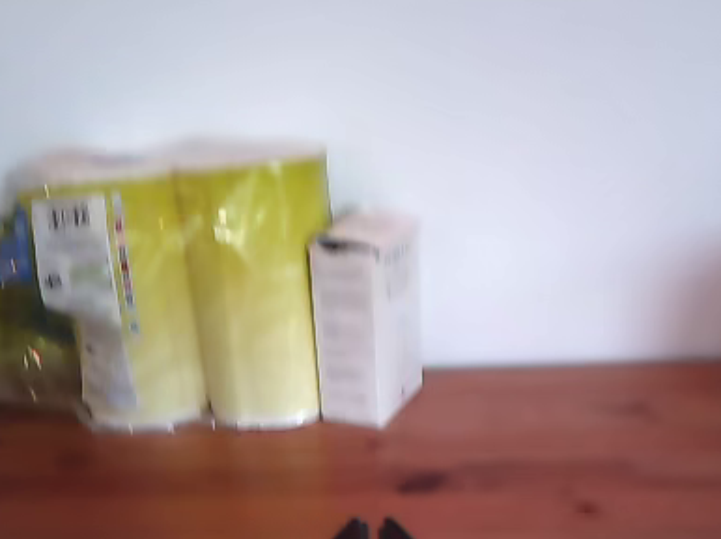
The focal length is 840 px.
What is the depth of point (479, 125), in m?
0.693
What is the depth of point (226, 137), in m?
0.711
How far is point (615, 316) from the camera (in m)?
0.751
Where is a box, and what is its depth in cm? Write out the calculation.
Position in the image: (365, 260)
Opposite edges: (363, 213), (369, 424)
Span in pixels = √((369 − 363)² + (424 − 213)²) = 211 px
Physical span ≈ 16.8 cm
Distance from the camera = focal length × physical span / span in pixels = 840 × 16.8 / 211 = 66.9 cm
